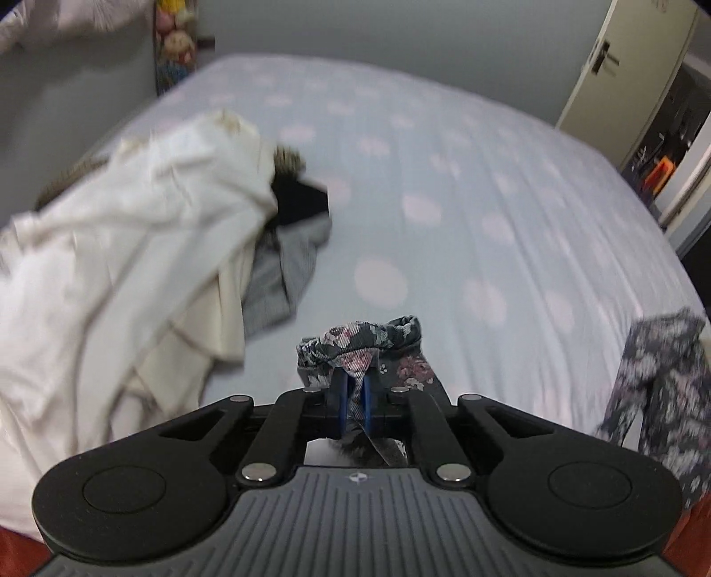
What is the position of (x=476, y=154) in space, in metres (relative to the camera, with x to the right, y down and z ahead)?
(0.275, -0.335, 0.682)

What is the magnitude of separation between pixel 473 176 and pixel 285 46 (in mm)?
1462

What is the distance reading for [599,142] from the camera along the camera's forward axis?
1.522 m

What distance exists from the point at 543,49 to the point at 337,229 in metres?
1.799

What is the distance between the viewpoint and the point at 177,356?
0.245m

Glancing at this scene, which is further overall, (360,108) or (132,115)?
(132,115)

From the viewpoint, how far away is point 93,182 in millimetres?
243

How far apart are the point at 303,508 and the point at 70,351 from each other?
0.222 meters

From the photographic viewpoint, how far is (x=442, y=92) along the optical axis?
3.072 ft

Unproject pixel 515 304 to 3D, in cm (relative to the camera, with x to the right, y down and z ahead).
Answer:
(22.4, 0.6, 43.5)

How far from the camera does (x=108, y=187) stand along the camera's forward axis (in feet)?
0.787

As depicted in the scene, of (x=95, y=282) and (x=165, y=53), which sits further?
(x=165, y=53)

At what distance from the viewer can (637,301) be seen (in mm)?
524

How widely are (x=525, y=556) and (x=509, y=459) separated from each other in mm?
26

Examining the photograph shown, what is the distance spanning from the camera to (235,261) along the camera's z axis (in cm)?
30.7

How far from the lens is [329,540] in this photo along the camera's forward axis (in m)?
0.044

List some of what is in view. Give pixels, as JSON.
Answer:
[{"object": "dark grey floral garment", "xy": [368, 341]}]

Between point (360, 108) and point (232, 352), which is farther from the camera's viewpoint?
point (360, 108)
